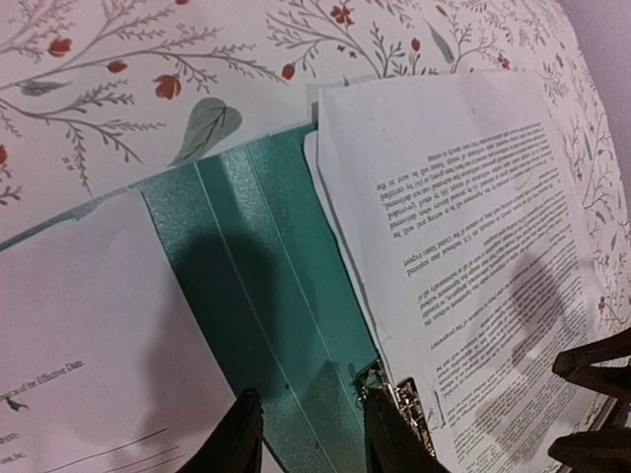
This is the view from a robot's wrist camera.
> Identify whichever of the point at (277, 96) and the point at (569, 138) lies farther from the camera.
The point at (569, 138) sits farther back.
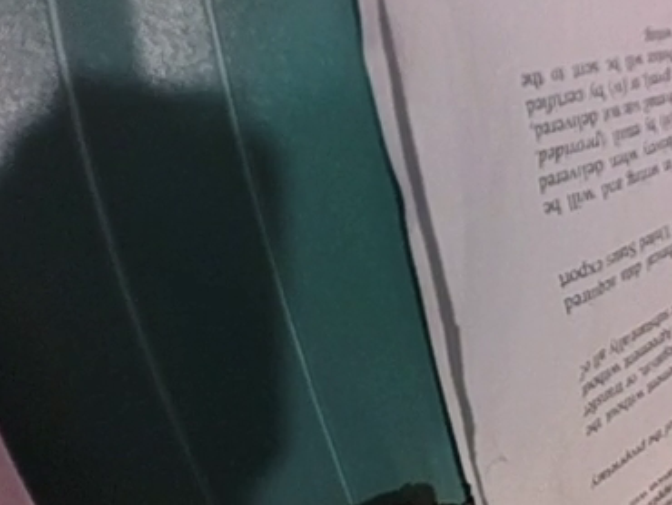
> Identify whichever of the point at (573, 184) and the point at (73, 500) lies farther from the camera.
The point at (573, 184) sits farther back.
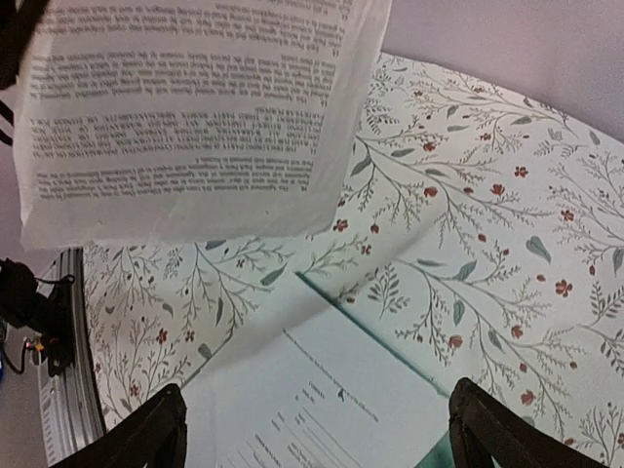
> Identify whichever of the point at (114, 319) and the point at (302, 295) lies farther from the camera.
The point at (114, 319) sits farther back.
